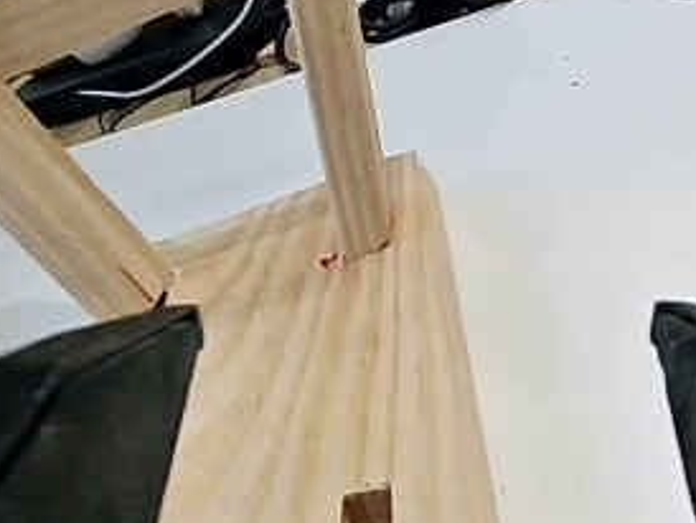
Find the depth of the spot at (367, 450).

Approximately 19.3cm.

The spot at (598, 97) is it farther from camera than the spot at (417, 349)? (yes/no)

Yes.

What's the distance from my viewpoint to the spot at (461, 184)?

Approximately 32.8cm.

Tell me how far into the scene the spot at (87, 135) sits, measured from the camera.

Approximately 63.3cm.

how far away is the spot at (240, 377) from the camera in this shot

Approximately 24.0cm.

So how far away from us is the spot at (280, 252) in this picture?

Approximately 29.3cm.

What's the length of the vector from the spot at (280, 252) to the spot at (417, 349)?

Approximately 9.3cm.

